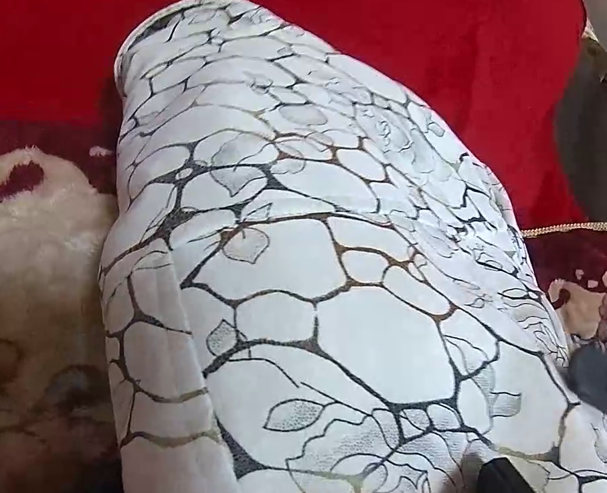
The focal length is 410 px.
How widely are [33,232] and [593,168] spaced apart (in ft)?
3.142

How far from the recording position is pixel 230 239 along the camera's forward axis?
0.115 meters

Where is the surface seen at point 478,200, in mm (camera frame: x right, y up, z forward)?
(102, 31, 226)

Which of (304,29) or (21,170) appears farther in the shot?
(304,29)

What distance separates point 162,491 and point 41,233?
0.467 ft

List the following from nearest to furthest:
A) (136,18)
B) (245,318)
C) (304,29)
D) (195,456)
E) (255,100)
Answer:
(195,456) < (245,318) < (255,100) < (136,18) < (304,29)

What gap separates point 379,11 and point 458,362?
0.358 m

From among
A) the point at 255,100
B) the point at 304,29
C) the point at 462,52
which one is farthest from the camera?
the point at 462,52

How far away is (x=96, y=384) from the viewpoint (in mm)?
133

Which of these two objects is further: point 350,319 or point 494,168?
point 494,168

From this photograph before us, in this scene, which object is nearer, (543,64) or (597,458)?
(597,458)

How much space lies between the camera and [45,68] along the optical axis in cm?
23.5

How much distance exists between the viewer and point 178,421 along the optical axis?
83 mm

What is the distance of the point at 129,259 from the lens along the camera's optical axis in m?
0.116

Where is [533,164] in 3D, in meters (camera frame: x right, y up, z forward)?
(0.337, 0.140, 0.540)

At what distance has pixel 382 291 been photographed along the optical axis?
11.6 cm

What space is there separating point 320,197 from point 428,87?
32.9 centimetres

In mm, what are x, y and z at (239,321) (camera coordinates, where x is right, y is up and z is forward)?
(-16, -18, 99)

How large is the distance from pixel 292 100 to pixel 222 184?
70mm

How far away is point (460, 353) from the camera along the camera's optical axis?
115 millimetres

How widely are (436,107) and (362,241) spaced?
34.2cm

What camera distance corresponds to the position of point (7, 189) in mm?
171

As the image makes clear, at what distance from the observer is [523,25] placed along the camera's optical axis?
0.454m
